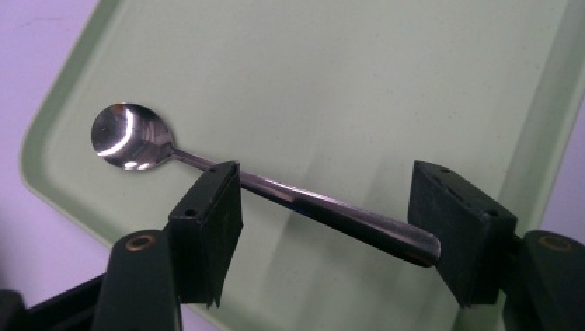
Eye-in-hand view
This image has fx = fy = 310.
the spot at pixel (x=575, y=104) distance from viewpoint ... 10 cm.
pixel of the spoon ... (x=263, y=187)
